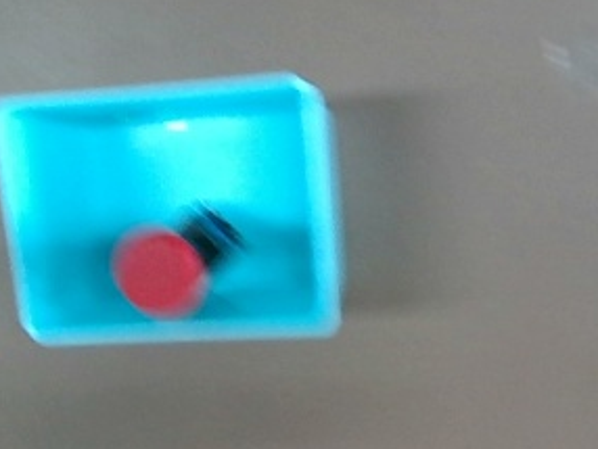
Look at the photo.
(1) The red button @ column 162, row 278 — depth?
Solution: 35.2 centimeters
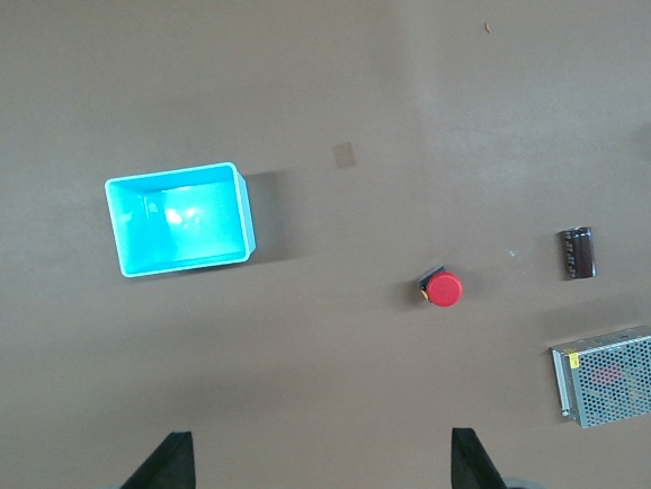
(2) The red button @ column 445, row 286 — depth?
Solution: 48.2 centimeters
